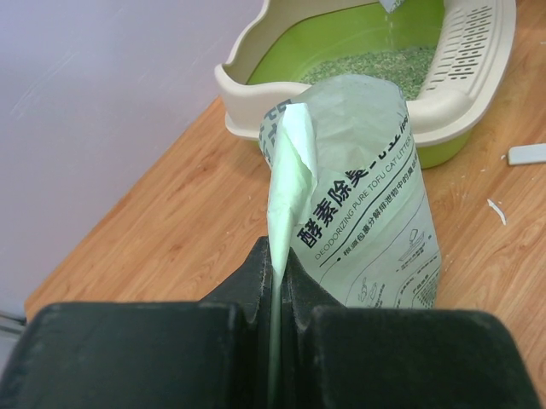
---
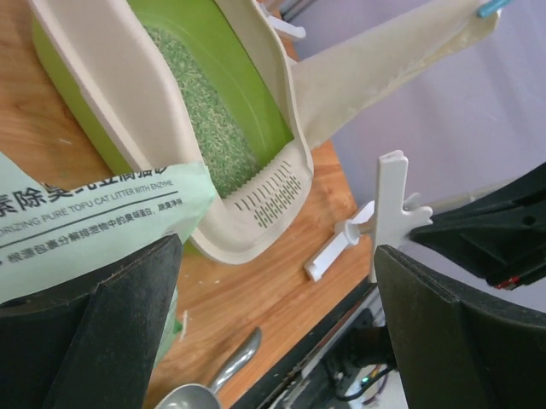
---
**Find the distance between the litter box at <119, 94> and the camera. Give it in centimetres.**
Roughly 28.8 cm.

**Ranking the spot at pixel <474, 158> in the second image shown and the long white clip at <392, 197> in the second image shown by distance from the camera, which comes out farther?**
The spot at pixel <474, 158> in the second image shown is further away.

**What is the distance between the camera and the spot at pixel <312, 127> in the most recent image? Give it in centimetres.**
Roughly 52.9 cm.

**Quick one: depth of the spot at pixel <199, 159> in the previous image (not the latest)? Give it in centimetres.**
It's roughly 64.0 cm from the lens.

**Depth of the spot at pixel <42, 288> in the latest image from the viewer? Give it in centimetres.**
The camera is 16.0 cm from the spot at pixel <42, 288> in the latest image.

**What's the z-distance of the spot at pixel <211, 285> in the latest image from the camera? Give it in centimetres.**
The depth is 41.9 cm.

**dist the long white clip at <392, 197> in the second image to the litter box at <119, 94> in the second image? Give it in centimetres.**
About 24.5 cm.

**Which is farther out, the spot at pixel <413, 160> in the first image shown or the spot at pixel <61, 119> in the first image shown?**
The spot at pixel <61, 119> in the first image shown.

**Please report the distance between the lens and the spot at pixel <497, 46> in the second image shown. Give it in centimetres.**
About 65.3 cm.

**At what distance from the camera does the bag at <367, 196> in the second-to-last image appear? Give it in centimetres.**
Looks like 17.2 cm.

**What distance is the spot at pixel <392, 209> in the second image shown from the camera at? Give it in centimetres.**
24.9 cm or so.

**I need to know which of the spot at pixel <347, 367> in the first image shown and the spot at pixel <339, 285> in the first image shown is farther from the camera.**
The spot at pixel <339, 285> in the first image shown, it's more distant.

